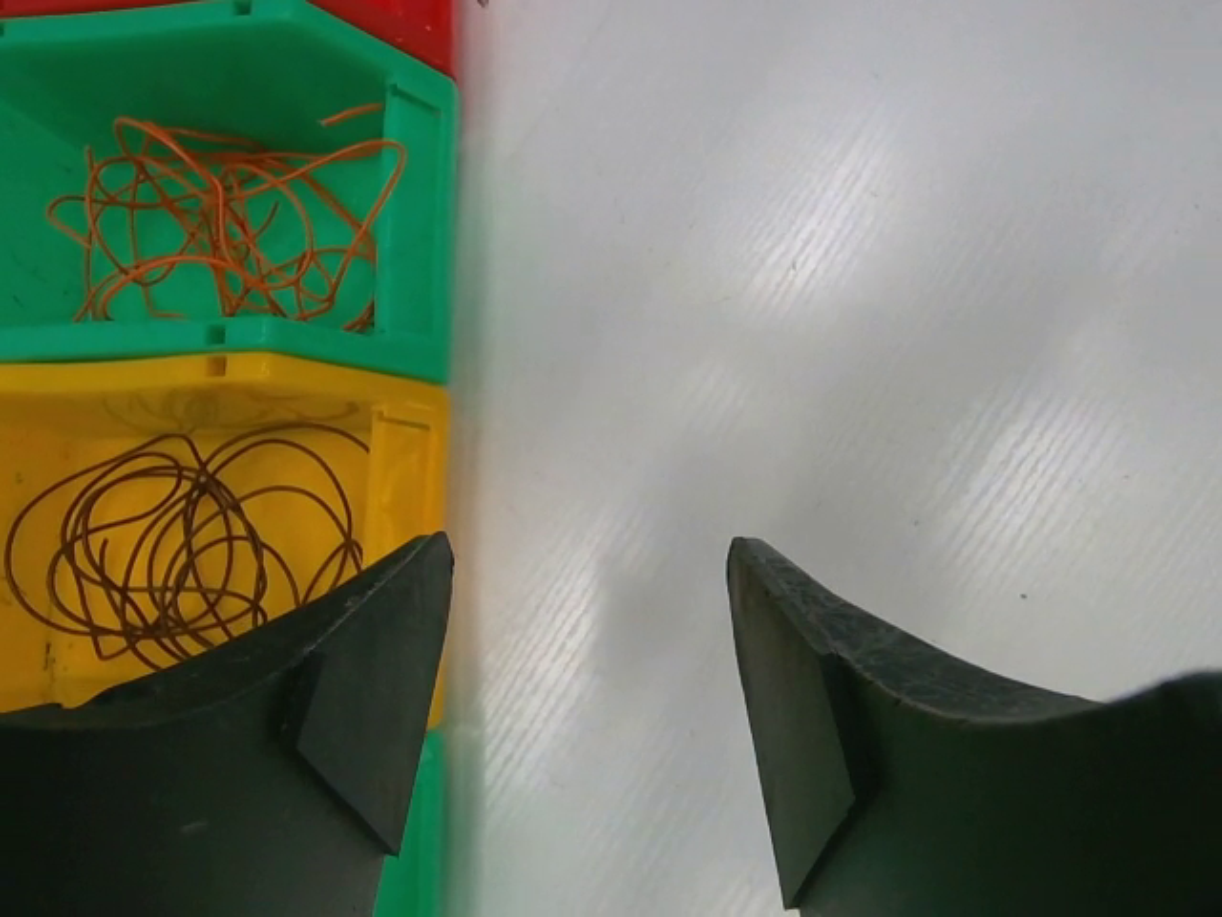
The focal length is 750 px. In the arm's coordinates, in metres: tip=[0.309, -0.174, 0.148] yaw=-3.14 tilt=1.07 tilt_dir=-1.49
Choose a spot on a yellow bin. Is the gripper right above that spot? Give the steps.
Yellow bin: at (69, 415)
Where the gripper would land: (648, 575)
Offset right in the image ≈ -0.199 m
Offset up in the image ≈ 0.054 m
Image right, in the arm's axes = (cos(yaw), sin(yaw)) = (cos(-3.14), sin(-3.14)) = (-1.000, -0.002)
Image up, in the arm's axes = (-sin(yaw), cos(yaw)) = (0.002, -1.000)
Move = offset right · image right + offset up · image up = -0.199 · (-1.000, -0.002) + 0.054 · (0.002, -1.000) = (0.199, -0.054) m
Goal = tip + move = (0.309, -0.174) + (0.199, -0.054) = (0.508, -0.228) m
Length of the move = √(0.199² + (-0.054)²) = 0.206 m
Lined up (within 0.02 m)? 0.206 ≥ 0.02, so no
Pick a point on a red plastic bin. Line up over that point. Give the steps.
Red plastic bin: at (417, 27)
Where the gripper would land: (648, 575)
Offset right in the image ≈ -0.079 m
Offset up in the image ≈ 0.198 m
Image right, in the arm's axes = (cos(yaw), sin(yaw)) = (cos(-3.14), sin(-3.14)) = (-1.000, -0.002)
Image up, in the arm's axes = (-sin(yaw), cos(yaw)) = (0.002, -1.000)
Move = offset right · image right + offset up · image up = -0.079 · (-1.000, -0.002) + 0.198 · (0.002, -1.000) = (0.079, -0.198) m
Goal = tip + move = (0.309, -0.174) + (0.079, -0.198) = (0.388, -0.372) m
Length of the move = √(0.079² + (-0.198)²) = 0.213 m
Lined up to begin with (within 0.02 m)? 0.213 ≥ 0.02, so no
